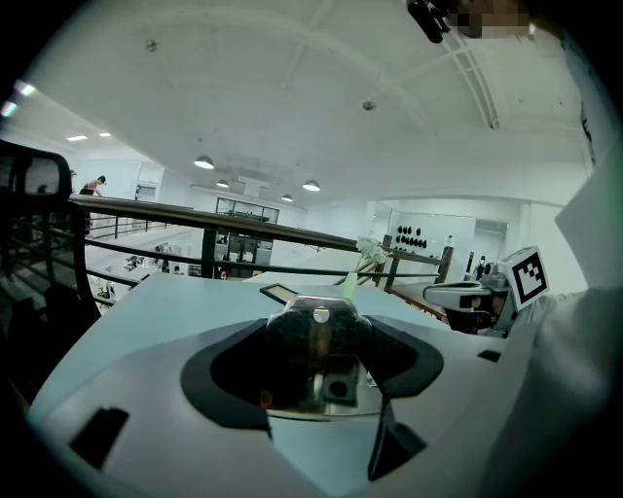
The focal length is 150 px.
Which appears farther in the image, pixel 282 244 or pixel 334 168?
pixel 282 244

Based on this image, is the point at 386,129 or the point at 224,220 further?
the point at 386,129

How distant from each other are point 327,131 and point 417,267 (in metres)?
4.20

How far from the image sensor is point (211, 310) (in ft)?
1.20

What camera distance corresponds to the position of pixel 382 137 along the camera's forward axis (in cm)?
256.5

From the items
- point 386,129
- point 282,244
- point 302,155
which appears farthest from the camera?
point 282,244

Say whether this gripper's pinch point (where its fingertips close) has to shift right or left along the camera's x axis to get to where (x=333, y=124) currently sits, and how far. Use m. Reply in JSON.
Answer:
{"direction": "right", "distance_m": 0.434}

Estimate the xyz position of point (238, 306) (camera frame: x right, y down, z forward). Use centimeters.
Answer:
(-23.2, 18.5, 42.2)

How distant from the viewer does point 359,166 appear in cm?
349.1

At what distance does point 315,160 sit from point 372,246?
408.6 cm

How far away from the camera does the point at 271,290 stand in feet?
1.85

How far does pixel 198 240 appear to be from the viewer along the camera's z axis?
533.0 centimetres

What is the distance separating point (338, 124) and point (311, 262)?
2.83m

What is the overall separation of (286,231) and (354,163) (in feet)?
12.73

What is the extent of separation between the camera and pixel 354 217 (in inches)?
168.08

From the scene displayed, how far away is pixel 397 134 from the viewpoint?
2.37 meters

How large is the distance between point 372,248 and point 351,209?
4.10m

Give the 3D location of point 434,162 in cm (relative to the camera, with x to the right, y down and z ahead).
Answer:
(230.3, -161.7, 204.5)

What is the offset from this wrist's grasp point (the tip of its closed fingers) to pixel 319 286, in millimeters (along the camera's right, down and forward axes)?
(33, 142, 636)

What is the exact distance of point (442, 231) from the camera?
3.38 m

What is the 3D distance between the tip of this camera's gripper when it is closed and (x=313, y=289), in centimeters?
60.0

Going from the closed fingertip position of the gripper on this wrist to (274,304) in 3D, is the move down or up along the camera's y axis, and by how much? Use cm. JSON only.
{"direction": "down", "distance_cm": 14.4}

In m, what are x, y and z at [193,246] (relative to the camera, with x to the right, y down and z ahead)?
(-4.951, -0.093, 5.173)

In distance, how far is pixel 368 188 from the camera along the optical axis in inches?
134.39

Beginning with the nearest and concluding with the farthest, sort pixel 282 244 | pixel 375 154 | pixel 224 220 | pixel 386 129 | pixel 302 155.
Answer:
pixel 224 220 < pixel 386 129 < pixel 375 154 < pixel 302 155 < pixel 282 244

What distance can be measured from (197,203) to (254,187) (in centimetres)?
232.8
